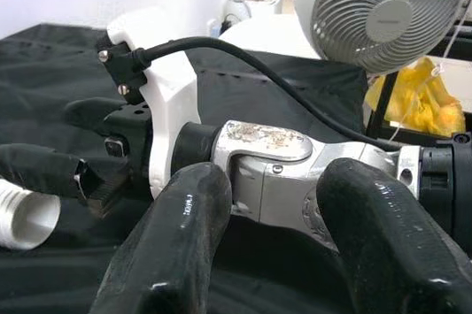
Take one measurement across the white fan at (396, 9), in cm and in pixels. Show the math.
Physical size: about 24.0 cm
Edges: (296, 9), (460, 9)
Apparent size = 460 - 296 = 164 px
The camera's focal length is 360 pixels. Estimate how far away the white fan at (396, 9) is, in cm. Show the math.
Distance from the camera = focal length * physical size / apparent size = 360 * 24.0 / 164 = 52.7 cm
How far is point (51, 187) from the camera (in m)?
0.20
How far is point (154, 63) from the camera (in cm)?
18.7
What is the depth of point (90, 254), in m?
0.24
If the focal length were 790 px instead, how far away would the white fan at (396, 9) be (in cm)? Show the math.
Distance from the camera = focal length * physical size / apparent size = 790 * 24.0 / 164 = 115.6 cm
